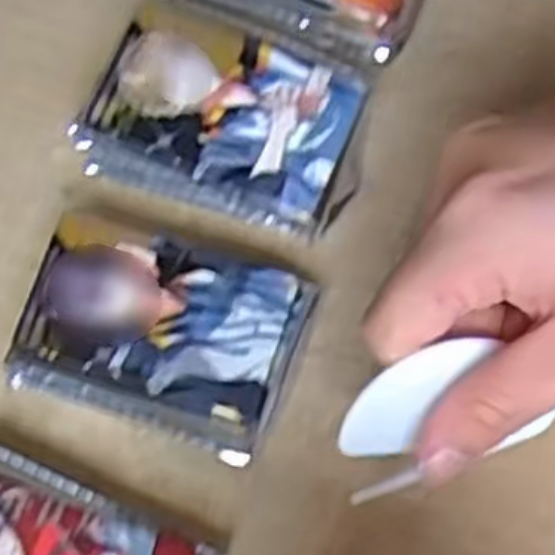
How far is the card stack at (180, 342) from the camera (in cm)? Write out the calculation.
Edges: (34, 286), (286, 378)
True span ≈ 8.9 cm
Apparent span = √((286 − 34)² + (378 − 286)²) = 268 px
Focal length ≈ 1050 px
Depth = focal length × true span / apparent span = 1050 × 8.9 / 268 = 34.9 cm
